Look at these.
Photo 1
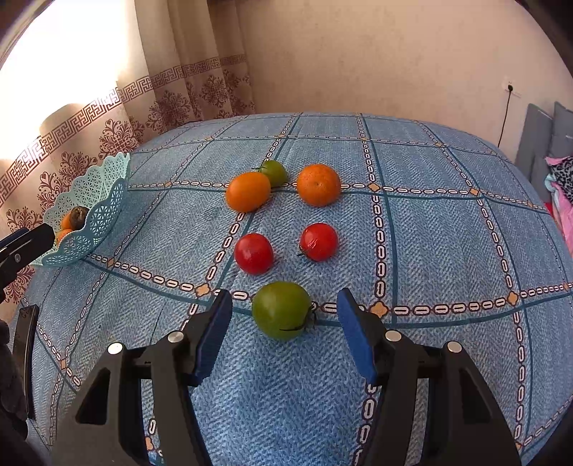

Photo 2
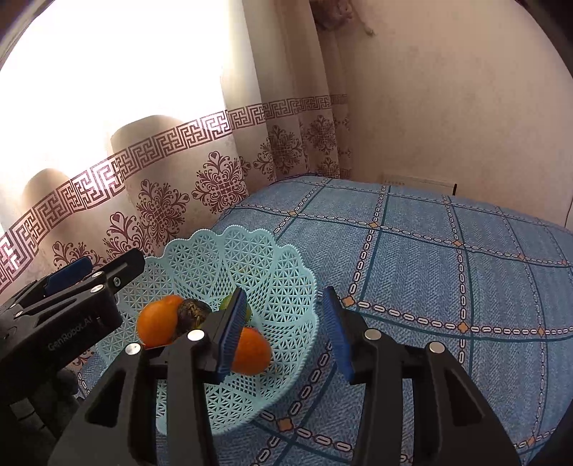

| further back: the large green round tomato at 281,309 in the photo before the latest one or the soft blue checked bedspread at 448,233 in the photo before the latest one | The soft blue checked bedspread |
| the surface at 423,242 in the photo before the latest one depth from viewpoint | 15.7 centimeters |
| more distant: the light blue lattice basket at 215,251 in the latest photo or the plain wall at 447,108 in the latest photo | The plain wall |
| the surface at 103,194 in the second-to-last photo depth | 26.7 centimeters |
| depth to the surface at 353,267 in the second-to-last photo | 15.3 centimeters |
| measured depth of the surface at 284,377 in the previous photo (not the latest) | 10.9 centimeters |
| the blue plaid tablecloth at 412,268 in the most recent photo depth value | 21.8 centimeters |
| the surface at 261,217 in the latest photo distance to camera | 34.8 centimeters |
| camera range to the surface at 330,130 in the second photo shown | 70.3 centimeters |
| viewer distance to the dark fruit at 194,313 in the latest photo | 18.0 centimeters |
